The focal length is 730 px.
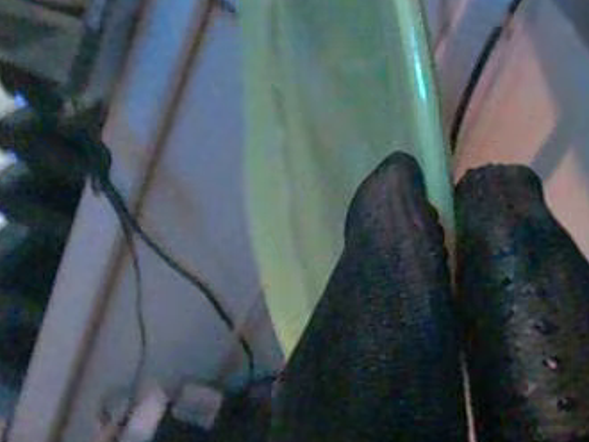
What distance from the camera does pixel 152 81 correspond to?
1.797ft

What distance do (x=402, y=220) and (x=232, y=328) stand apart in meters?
0.585

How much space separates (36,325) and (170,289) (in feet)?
0.554

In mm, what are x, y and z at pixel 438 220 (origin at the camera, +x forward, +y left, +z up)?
(83, -17, 0)

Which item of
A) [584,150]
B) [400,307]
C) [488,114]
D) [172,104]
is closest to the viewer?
[400,307]

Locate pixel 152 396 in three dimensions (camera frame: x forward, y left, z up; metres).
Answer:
(0.642, 0.116, -0.146)

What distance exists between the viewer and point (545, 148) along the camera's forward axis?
312 millimetres

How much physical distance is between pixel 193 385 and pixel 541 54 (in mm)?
418

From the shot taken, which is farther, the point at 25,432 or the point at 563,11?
the point at 25,432

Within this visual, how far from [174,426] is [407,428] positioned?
586 mm

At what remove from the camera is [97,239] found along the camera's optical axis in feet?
2.063

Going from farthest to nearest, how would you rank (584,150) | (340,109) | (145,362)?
1. (145,362)
2. (584,150)
3. (340,109)

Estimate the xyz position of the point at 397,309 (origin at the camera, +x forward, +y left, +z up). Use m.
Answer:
(0.067, -0.010, -0.008)

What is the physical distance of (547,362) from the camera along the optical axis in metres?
0.061

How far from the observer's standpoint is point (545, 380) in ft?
0.198

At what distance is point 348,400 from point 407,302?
1.1 cm

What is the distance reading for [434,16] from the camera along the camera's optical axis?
50.0cm

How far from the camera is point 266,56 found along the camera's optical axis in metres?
0.216

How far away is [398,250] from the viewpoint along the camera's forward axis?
0.241ft

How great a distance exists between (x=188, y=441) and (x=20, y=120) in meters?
0.311

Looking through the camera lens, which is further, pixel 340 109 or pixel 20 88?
pixel 20 88

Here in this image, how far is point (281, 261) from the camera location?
0.238m

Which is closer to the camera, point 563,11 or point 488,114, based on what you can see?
point 563,11
